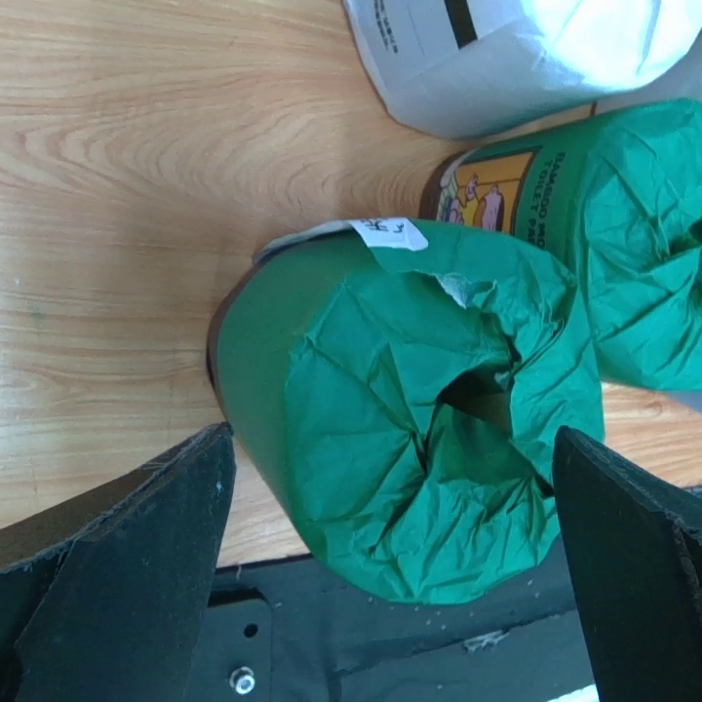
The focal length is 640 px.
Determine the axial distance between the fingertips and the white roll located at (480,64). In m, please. That'd be 0.135 m.
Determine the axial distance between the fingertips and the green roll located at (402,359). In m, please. That'd be 0.027 m.
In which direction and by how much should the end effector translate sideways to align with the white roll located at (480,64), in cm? Approximately 2.8 cm right.
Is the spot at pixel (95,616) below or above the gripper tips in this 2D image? The spot at pixel (95,616) appears below the gripper tips in the 2D image.
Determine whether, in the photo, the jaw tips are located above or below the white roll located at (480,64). The jaw tips appear below the white roll located at (480,64) in the photo.
